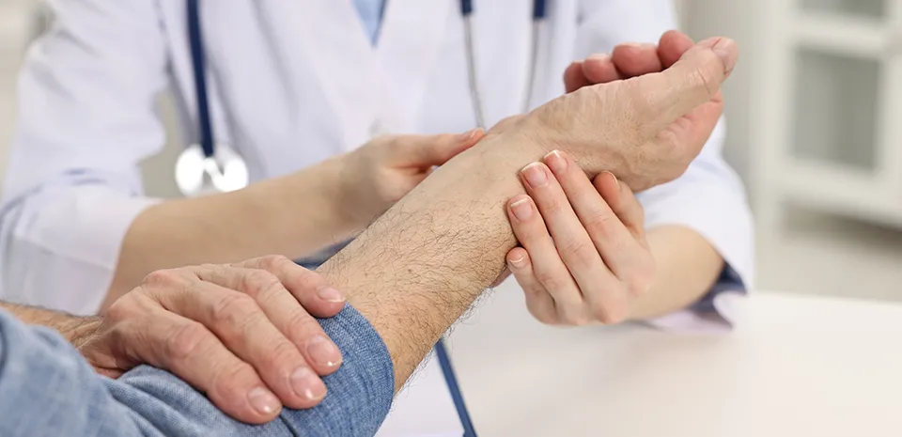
### Please estimate the real-world length of the stethoscope chest piece, taking its longest visible dimension.
Roughly 1.7 in.

### The stethoscope chest piece is how far from the camera?
Approximately 36.6 in.

